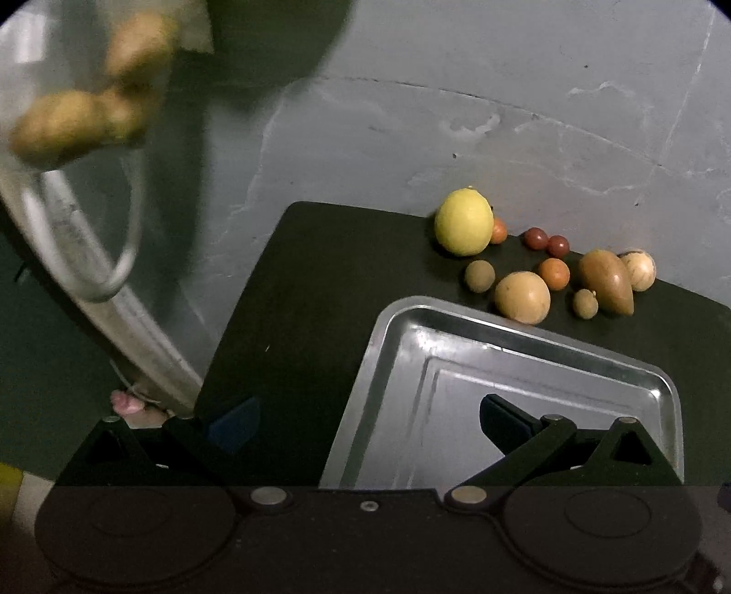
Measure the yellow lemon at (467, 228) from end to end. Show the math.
Physical span ≈ 5.8 cm
Endpoints: (446, 196), (482, 251)
Span in the image = √((482 - 446)² + (251 - 196)²) = 66 px
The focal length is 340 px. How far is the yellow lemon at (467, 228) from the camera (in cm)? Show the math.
Depth = focal length × physical span / span in the image = 340 × 5.8 / 66 = 29.9 cm
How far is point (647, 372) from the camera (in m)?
0.251
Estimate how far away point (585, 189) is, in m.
0.286
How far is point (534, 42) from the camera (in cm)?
18.1
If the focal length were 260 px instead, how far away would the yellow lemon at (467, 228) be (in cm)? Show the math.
Depth = focal length × physical span / span in the image = 260 × 5.8 / 66 = 22.8 cm
